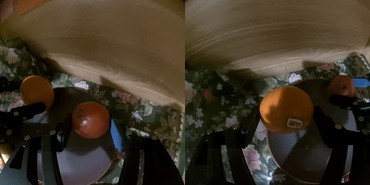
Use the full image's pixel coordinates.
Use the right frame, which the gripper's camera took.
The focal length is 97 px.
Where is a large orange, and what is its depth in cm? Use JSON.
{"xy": [285, 109], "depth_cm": 8.8}
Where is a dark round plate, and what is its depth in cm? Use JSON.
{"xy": [307, 163], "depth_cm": 10.5}
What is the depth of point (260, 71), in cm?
19.0
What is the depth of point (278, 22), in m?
0.13
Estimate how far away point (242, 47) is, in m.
0.14
